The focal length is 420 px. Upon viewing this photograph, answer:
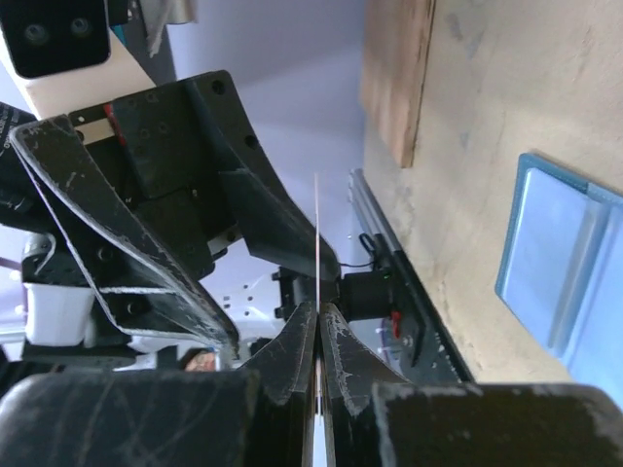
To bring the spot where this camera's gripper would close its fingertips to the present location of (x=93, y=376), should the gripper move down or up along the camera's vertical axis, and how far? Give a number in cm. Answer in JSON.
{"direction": "up", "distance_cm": 1.7}

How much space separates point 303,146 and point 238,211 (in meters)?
0.537

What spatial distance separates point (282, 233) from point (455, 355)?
273 mm

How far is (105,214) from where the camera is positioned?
0.172 metres

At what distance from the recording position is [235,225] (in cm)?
24.6

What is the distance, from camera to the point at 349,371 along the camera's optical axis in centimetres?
8.2

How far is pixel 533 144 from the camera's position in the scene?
253mm

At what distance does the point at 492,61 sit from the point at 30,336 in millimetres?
508

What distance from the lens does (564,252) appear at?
22.0 centimetres

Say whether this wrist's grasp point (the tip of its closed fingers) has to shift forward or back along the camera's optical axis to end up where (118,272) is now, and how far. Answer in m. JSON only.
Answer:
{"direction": "forward", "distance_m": 0.052}

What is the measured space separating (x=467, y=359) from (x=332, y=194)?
0.487 m

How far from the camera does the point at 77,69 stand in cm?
19.9

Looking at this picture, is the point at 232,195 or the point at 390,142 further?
the point at 390,142

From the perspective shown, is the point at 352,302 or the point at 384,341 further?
the point at 384,341

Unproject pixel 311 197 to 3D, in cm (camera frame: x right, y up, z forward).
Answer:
(0.2, 6.7, 80.6)

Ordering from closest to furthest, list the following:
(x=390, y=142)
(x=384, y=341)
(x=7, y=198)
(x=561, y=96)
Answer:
1. (x=561, y=96)
2. (x=7, y=198)
3. (x=390, y=142)
4. (x=384, y=341)

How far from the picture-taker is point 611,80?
0.627ft

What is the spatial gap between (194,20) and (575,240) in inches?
16.33

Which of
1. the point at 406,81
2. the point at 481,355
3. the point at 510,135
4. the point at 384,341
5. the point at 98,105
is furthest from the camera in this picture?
the point at 384,341

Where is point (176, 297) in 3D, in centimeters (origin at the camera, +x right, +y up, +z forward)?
(-5.5, -2.6, 17.5)

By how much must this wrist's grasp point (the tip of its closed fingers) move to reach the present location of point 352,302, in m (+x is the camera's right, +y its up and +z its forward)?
(0.049, -0.057, 0.377)

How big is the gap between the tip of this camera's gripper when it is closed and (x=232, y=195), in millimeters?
101

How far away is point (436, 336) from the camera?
0.429 metres

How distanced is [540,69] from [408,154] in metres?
0.226

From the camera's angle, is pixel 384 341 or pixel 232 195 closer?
pixel 232 195

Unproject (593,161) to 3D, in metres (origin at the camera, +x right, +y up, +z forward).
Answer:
(0.141, 0.036, 0.206)

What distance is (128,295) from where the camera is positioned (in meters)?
0.208
